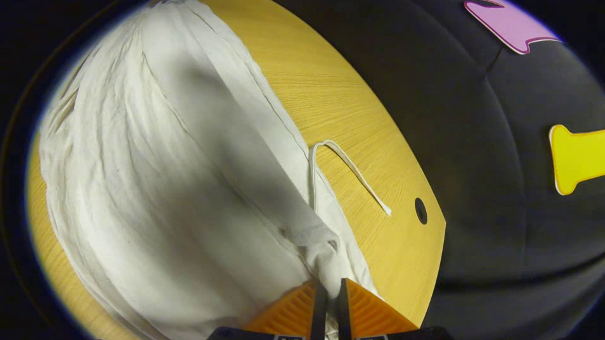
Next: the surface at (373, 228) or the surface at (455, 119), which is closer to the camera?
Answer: The surface at (373, 228).
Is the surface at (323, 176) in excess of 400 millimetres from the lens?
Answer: No.
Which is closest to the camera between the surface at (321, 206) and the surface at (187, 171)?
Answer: The surface at (187, 171).
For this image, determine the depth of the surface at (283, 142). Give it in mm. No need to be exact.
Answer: 182 millimetres.
